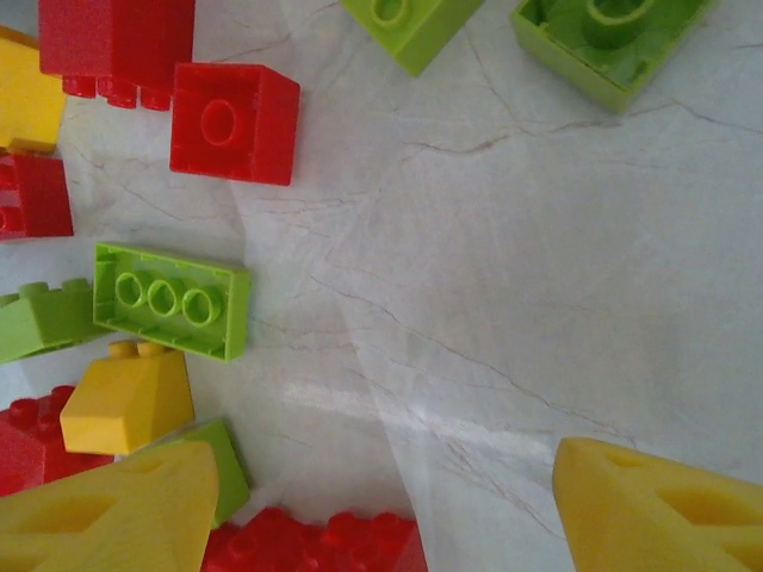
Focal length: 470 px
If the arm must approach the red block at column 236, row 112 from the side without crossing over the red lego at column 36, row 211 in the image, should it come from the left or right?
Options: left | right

right

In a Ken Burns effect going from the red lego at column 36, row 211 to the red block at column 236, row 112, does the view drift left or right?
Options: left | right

right

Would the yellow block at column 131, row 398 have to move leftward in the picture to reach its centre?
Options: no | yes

no

